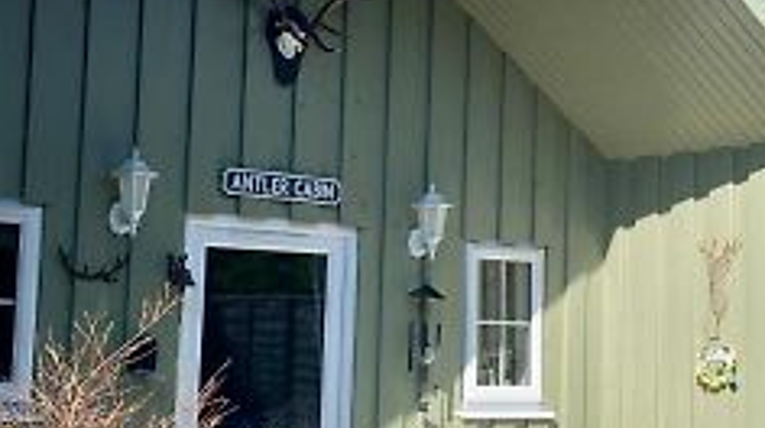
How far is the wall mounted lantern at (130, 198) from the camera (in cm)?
558.2
